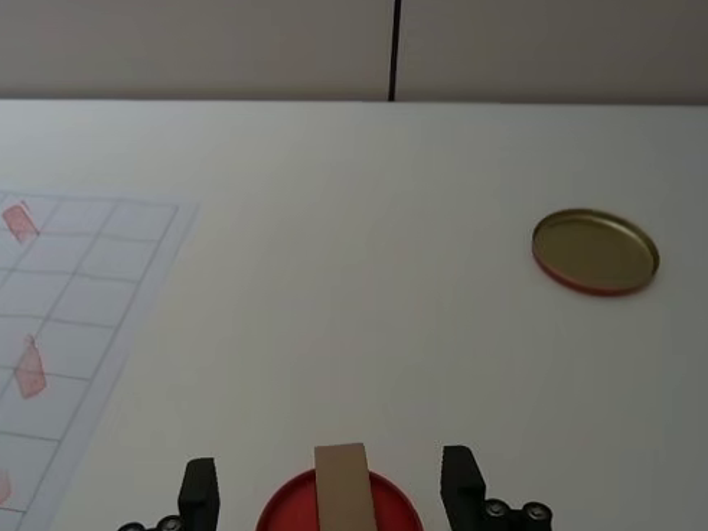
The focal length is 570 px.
- How wide is the flat gold round disc from the gripper's point of view? Tell me briefly.
- The flat gold round disc: about 6.8 centimetres.
- Determine the distance from the stamp seen at (346, 514) to the flat gold round disc seen at (596, 248). Answer in a sentence.
- It comes to 22.2 centimetres.
